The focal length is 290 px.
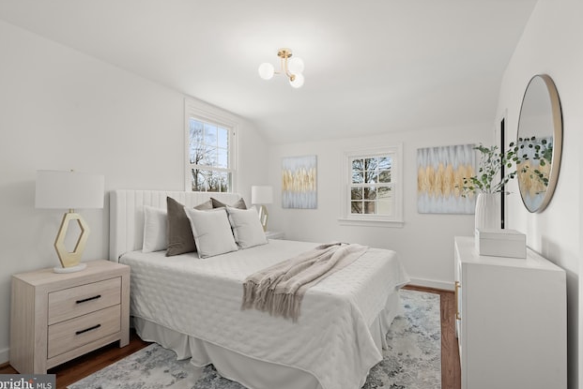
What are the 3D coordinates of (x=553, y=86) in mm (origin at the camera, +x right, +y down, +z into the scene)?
(1413, -582, 1585)

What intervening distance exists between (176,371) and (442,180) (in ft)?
12.0

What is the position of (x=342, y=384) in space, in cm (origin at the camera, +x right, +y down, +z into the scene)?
(26, 98, 150)

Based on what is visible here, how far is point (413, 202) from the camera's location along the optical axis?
4115 millimetres

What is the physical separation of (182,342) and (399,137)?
12.1 feet

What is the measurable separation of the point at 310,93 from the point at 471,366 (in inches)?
122

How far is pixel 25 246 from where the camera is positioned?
88.6 inches

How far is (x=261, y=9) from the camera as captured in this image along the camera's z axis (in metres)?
2.02

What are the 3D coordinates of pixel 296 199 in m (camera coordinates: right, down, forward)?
(0.08, 0.08, 5.01)

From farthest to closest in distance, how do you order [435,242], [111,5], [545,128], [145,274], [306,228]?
[306,228], [435,242], [145,274], [111,5], [545,128]

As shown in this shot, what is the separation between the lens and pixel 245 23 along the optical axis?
2.19 metres

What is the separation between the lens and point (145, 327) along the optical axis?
2.47m

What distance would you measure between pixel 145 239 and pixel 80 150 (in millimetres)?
980

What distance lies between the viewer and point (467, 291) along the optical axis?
5.04ft

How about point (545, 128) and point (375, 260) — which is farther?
point (375, 260)

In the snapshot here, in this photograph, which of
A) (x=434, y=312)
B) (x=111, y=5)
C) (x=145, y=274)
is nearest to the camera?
(x=111, y=5)

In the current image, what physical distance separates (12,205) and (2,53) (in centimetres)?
113

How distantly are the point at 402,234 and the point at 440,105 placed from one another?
1.79 m

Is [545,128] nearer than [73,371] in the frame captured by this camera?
Yes

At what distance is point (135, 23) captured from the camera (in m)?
2.21

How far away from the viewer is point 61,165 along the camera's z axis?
98.0 inches

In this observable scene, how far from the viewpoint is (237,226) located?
313 cm
